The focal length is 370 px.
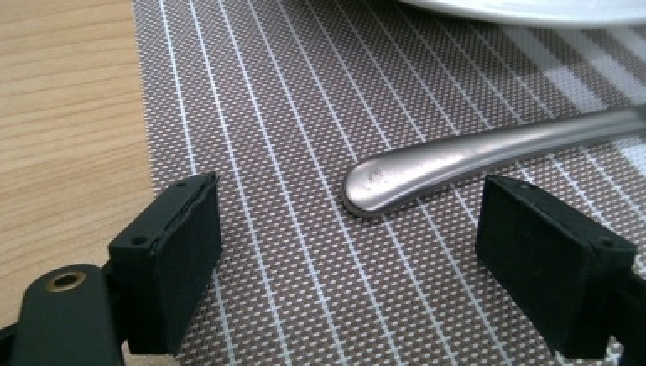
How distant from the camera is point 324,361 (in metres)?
0.091

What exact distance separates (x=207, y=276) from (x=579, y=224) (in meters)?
0.080

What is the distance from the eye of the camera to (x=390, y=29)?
0.160 meters

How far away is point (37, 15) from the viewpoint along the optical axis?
0.158 m

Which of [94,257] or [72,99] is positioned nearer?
[94,257]

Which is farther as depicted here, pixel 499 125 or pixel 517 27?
pixel 517 27

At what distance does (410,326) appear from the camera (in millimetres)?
96

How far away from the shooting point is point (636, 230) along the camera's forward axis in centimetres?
11.3

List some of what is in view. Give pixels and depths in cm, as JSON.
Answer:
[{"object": "mat", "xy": [281, 101], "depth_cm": 13.5}, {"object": "knife handle", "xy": [465, 156], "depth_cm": 11.7}]

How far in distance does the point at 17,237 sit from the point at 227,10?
121 mm

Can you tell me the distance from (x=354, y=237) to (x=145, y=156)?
0.244 ft

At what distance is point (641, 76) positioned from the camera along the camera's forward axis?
0.149 metres

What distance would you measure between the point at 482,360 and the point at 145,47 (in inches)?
6.41

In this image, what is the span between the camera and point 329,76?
0.143 m

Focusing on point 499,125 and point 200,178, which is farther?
point 499,125

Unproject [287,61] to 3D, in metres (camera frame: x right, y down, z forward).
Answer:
(-0.014, -0.050, 0.147)

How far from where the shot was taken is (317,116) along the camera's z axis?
0.132 metres

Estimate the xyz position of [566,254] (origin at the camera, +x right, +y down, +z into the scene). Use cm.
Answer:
(4.4, 1.3, 6.6)
